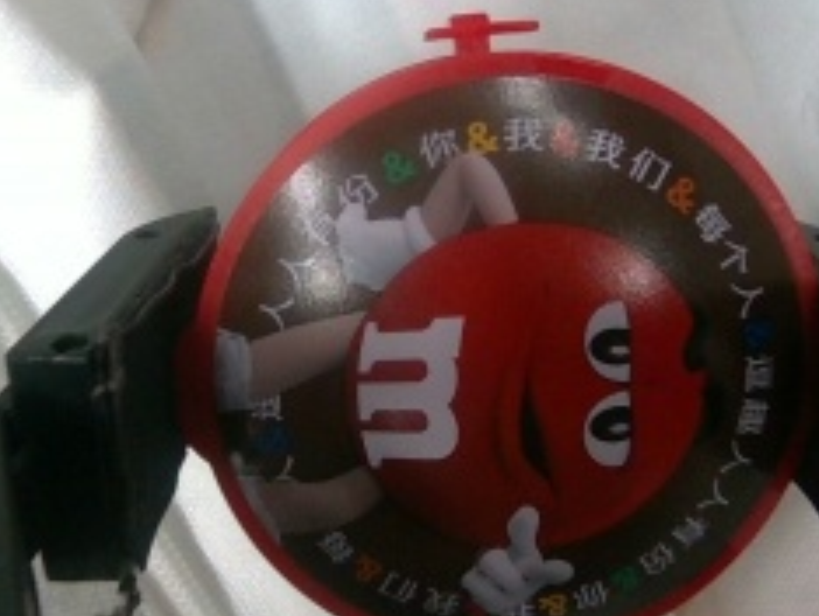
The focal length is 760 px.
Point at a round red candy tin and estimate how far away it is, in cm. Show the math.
Position in the image: (502, 386)
Edge pixels: (287, 574), (728, 134)
Span in pixels = √((728 - 287)² + (574 - 134)²) = 623 px
Real span ≈ 6.5 cm
Distance from the camera = focal length × real span / span in pixels = 760 × 6.5 / 623 = 7.9 cm
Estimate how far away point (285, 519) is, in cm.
8.1
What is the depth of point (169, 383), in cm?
8.1
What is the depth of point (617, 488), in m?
0.081
